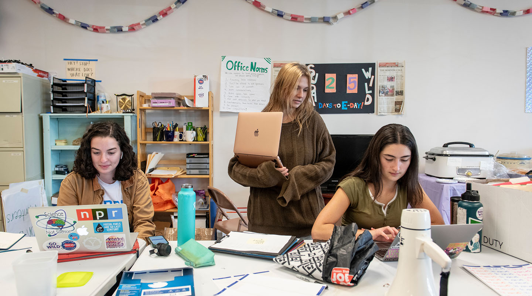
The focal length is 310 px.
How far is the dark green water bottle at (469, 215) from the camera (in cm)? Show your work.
Endpoints: (470, 183), (465, 251)
Actual size ≈ 25.1 cm
Size in the image = √((470 − 465)² + (251 − 183)²) = 68 px
Distance = focal length × actual size ÷ size in the image = 310 × 25.1 ÷ 68 = 114.4 cm
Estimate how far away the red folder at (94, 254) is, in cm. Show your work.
Endpoints: (57, 260), (139, 246)
Actual size ≈ 27.0 cm
Size in the image = √((139 − 57)² + (260 − 246)²) = 83 px
Distance = focal length × actual size ÷ size in the image = 310 × 27.0 ÷ 83 = 100.8 cm
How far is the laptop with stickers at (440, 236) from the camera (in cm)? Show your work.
Endpoints: (376, 243), (472, 238)
Actual size ≈ 29.9 cm
Size in the image = √((472 − 376)² + (243 − 238)²) = 96 px
Distance = focal length × actual size ÷ size in the image = 310 × 29.9 ÷ 96 = 96.6 cm
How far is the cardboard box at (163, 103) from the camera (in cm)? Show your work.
Endpoints: (150, 102), (179, 103)
Actual size ≈ 26.6 cm
Size in the image = √((179 − 150)² + (103 − 102)²) = 29 px
Distance = focal length × actual size ÷ size in the image = 310 × 26.6 ÷ 29 = 284.3 cm
